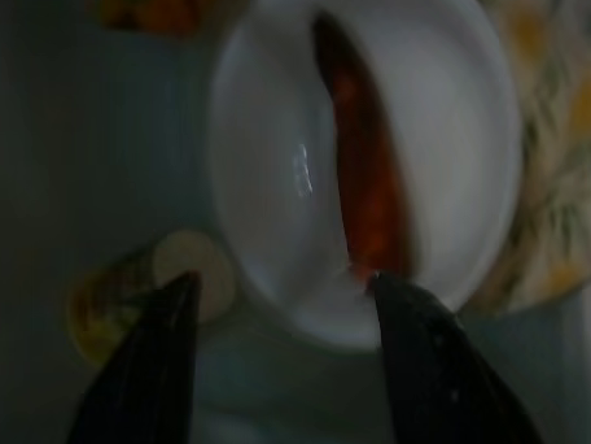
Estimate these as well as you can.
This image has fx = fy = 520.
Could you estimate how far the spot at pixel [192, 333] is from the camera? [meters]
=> roughly 0.097 m
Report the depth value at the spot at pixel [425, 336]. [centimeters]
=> roughly 8.5 cm
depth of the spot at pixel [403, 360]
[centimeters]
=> roughly 9.2 cm
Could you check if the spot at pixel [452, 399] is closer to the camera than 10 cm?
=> yes
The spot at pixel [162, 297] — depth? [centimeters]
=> roughly 9.6 cm
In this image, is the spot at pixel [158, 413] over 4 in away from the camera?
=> no
